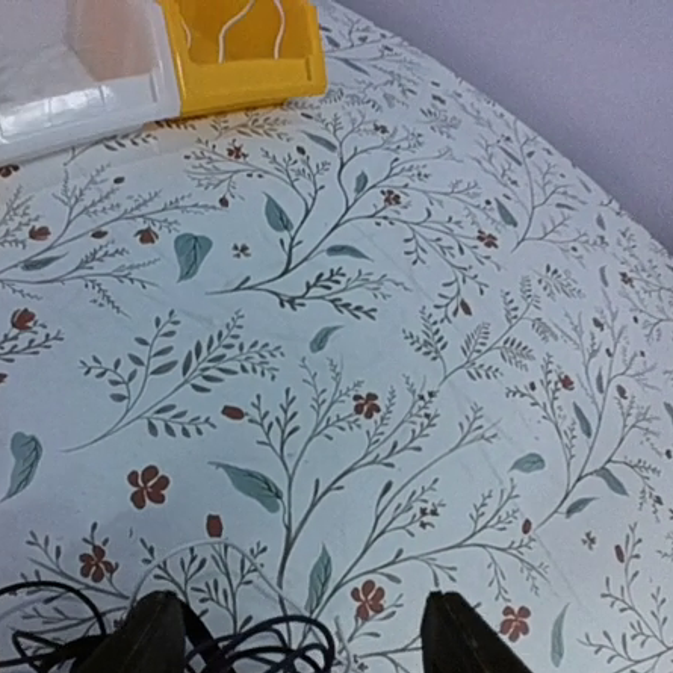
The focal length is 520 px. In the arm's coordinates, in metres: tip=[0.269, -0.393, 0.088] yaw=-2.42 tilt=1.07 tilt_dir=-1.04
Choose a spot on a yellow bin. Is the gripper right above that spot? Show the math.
Yellow bin: pixel (271, 46)
Going straight down, the gripper lands at: (226, 634)
Offset right in the image ≈ -0.006 m, ignoring height (the point only appears right of the landing spot because of the viewpoint)
Offset up in the image ≈ 0.372 m
Image right, in the arm's axes = (cos(yaw), sin(yaw)) = (cos(-2.42), sin(-2.42)) = (-0.751, -0.661)
Image up, in the arm's axes = (-sin(yaw), cos(yaw)) = (0.661, -0.751)
Move = offset right × image right + offset up × image up = -0.006 × (-0.751, -0.661) + 0.372 × (0.661, -0.751) = (0.250, -0.275) m
Target = tip + move = (0.269, -0.393) + (0.250, -0.275) = (0.519, -0.668) m
Length of the move = √(0.250² + (-0.275)²) = 0.372 m
Lined up (within 0.02 m)? 0.372 ≥ 0.02, so no
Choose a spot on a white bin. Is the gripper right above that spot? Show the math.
White bin: pixel (59, 74)
Going straight down, the gripper lands at: (226, 634)
Offset right in the image ≈ -0.153 m
Offset up in the image ≈ 0.326 m
Image right, in the arm's axes = (cos(yaw), sin(yaw)) = (cos(-2.42), sin(-2.42)) = (-0.751, -0.661)
Image up, in the arm's axes = (-sin(yaw), cos(yaw)) = (0.661, -0.751)
Move = offset right × image right + offset up × image up = -0.153 × (-0.751, -0.661) + 0.326 × (0.661, -0.751) = (0.330, -0.144) m
Target = tip + move = (0.269, -0.393) + (0.330, -0.144) = (0.599, -0.537) m
Length of the move = √(0.330² + (-0.144)²) = 0.360 m
Lined up (within 0.02 m)? 0.360 ≥ 0.02, so no
